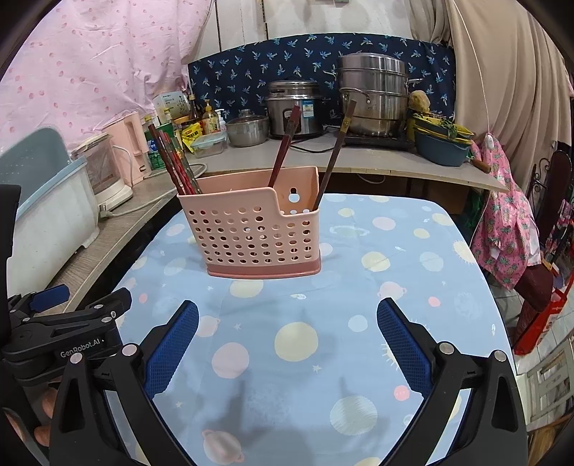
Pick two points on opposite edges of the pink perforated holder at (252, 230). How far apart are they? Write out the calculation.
Real size ~ 16.0 cm
Opposite edges: (247, 171), (253, 278)
Size in pixels = sqrt((253 - 247)**2 + (278 - 171)**2) = 107 px
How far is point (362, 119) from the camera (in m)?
0.680
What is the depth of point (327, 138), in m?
0.859
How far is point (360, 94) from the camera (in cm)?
61.5
